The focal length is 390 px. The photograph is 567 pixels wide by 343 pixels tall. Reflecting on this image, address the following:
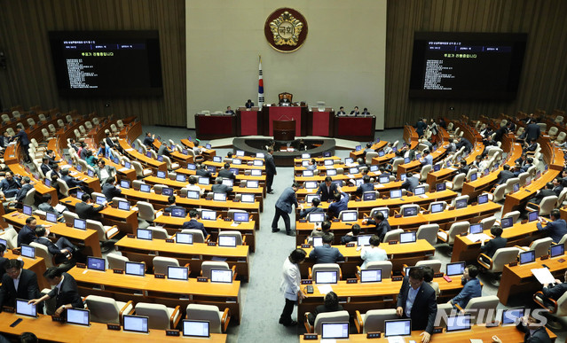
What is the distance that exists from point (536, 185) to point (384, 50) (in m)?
11.1

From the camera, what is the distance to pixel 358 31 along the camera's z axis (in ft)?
62.5

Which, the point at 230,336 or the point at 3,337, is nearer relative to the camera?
the point at 3,337

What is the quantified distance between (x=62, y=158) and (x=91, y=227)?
6789mm

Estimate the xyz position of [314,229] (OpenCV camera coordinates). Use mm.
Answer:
(618, 1148, 7832)

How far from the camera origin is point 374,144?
55.3ft

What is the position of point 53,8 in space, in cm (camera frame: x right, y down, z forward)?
(-1159, -824, 1984)

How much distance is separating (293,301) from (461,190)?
782 centimetres

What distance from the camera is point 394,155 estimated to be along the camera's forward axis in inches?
572

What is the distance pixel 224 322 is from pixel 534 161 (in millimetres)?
10925

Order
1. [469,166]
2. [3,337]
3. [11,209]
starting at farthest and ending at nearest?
1. [469,166]
2. [11,209]
3. [3,337]

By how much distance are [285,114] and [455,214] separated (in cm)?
1101

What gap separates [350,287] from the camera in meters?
5.93

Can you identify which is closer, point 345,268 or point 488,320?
point 488,320

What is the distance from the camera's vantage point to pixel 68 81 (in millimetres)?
20016

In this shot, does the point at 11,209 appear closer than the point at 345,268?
No

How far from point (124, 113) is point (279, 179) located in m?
12.1

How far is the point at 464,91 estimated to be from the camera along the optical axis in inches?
762

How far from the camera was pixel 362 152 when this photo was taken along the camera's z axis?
49.6ft

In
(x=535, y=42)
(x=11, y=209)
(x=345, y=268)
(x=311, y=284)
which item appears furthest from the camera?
(x=535, y=42)

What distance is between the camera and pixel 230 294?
575 centimetres

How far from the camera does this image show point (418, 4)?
19.1 metres

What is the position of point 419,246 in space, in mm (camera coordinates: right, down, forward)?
(2482, 1379, 7191)
